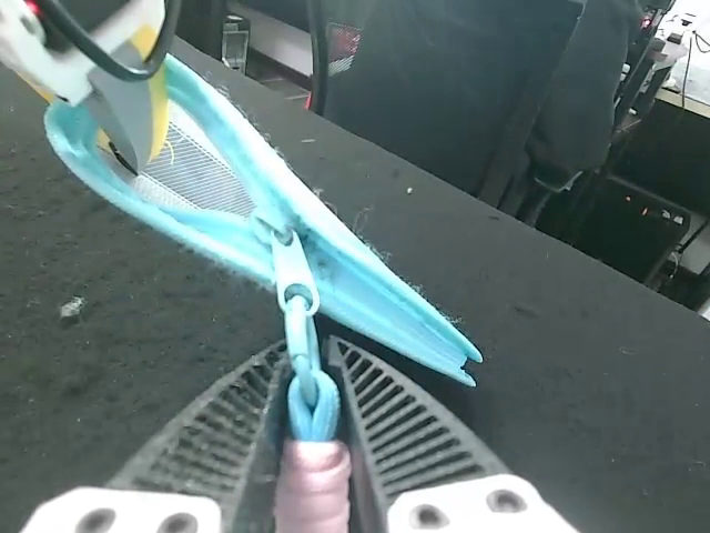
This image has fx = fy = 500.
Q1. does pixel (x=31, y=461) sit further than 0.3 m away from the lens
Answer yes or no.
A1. No

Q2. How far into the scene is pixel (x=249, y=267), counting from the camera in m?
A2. 0.161

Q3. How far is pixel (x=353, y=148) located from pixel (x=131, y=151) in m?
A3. 0.330

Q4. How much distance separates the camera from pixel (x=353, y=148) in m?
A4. 0.481

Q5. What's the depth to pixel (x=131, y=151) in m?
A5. 0.169

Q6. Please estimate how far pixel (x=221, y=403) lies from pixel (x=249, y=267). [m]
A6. 0.064

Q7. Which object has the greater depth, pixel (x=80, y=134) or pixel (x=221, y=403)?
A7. pixel (x=80, y=134)

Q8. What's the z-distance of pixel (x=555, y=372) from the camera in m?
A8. 0.311

